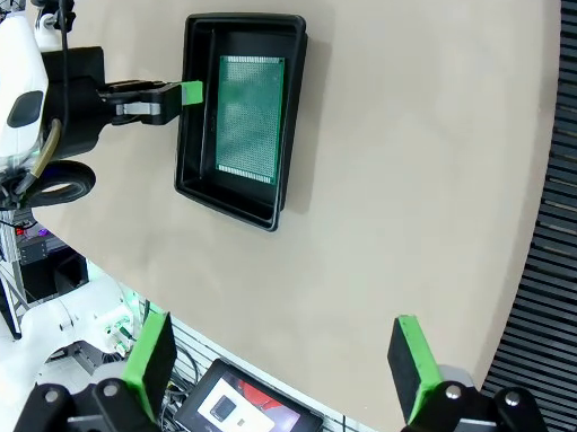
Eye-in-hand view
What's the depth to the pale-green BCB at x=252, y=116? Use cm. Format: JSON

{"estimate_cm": 38.3}

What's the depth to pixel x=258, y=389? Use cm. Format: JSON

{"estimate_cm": 67.8}

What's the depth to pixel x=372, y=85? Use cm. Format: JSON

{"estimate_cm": 30.7}

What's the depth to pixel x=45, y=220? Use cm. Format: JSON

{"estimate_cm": 77.7}

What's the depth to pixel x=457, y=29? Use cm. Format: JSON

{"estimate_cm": 25.5}

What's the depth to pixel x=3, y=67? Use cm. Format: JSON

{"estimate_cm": 20.0}

